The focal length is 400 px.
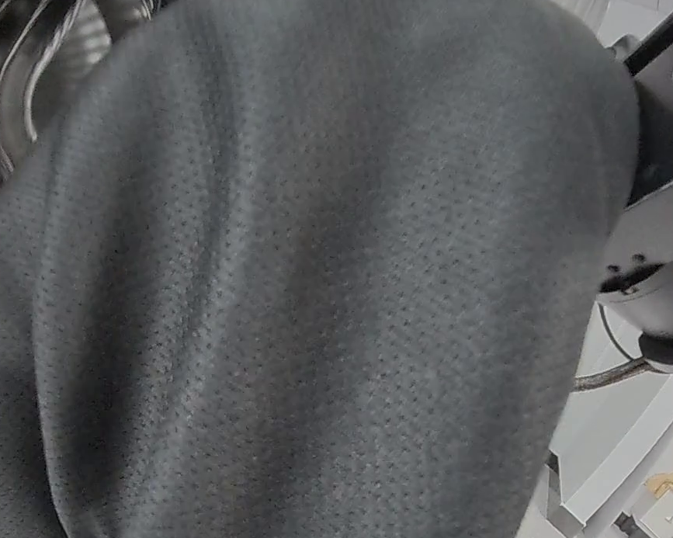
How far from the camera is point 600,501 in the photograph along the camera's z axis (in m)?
1.28

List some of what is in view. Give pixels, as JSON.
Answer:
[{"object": "garment", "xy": [274, 351]}]

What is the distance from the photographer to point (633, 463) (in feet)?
4.12

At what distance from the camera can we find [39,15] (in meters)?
0.31

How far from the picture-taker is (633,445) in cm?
128.0

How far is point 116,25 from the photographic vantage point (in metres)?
0.40

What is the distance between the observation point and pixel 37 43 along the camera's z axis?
1.066ft
